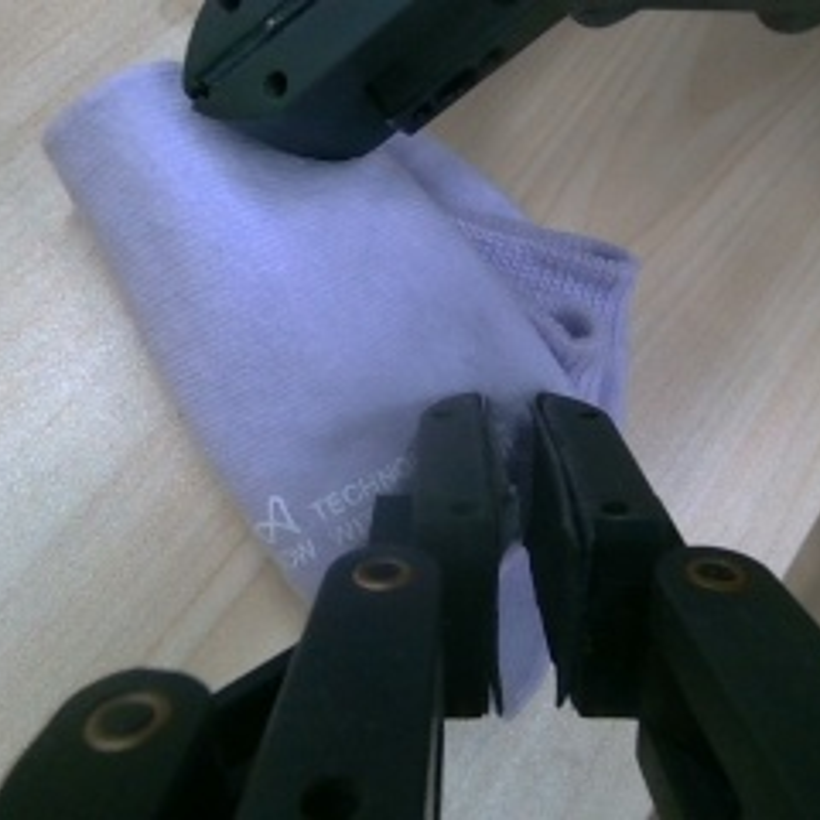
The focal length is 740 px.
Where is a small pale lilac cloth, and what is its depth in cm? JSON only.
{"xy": [350, 288], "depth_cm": 9.4}
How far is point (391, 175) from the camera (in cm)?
9.6
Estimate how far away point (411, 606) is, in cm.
5.9
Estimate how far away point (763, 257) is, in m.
0.155
